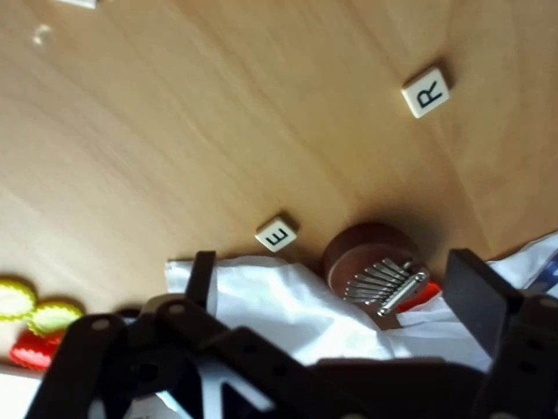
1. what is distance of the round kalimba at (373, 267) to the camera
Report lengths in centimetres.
About 24.6 centimetres.
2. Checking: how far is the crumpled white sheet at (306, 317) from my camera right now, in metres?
About 0.276 metres.
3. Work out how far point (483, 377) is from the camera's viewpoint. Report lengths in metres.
About 0.089 metres.
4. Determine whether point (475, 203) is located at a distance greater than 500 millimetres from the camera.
No.
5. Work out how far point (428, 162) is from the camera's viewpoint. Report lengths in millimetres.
About 237 millimetres.
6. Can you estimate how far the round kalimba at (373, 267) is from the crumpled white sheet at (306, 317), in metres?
About 0.059 metres.
